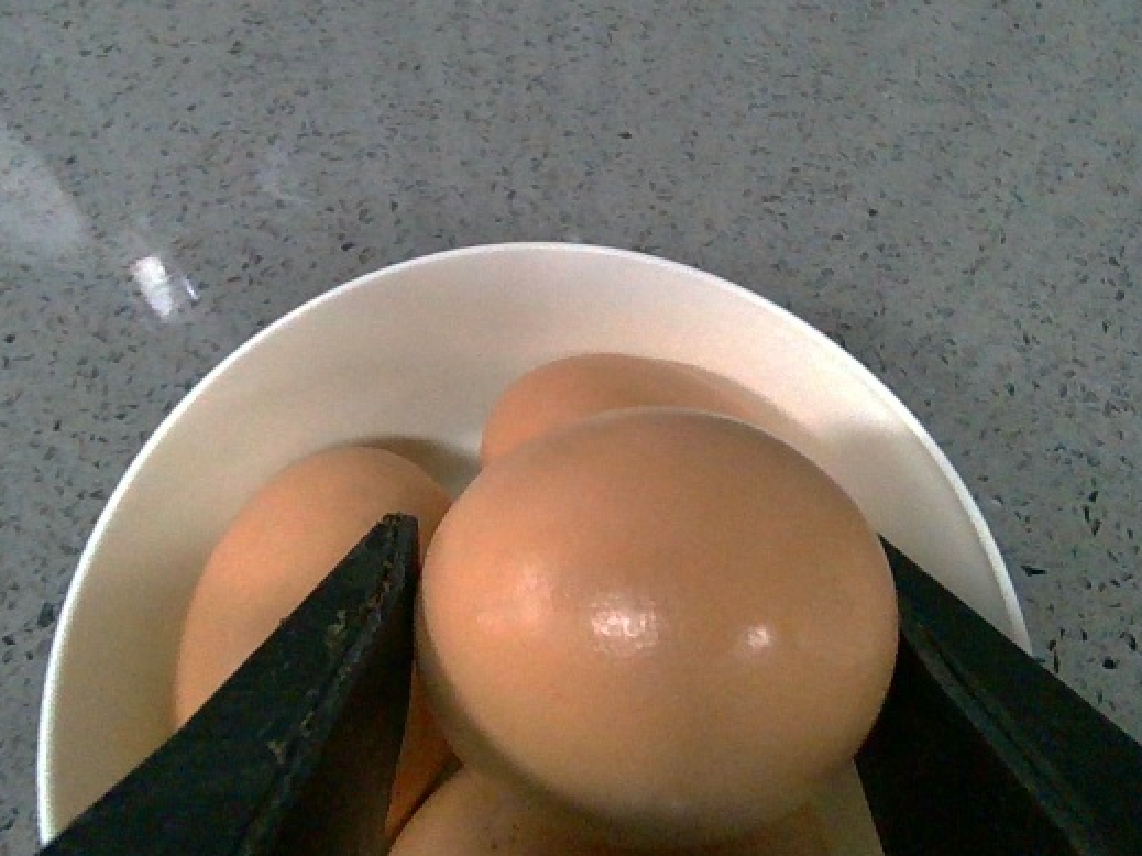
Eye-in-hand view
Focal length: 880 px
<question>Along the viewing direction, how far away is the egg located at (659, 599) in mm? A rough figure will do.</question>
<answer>73 mm.</answer>
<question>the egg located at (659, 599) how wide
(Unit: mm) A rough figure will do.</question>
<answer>42 mm.</answer>
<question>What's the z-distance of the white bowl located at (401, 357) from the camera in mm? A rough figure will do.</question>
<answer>136 mm.</answer>
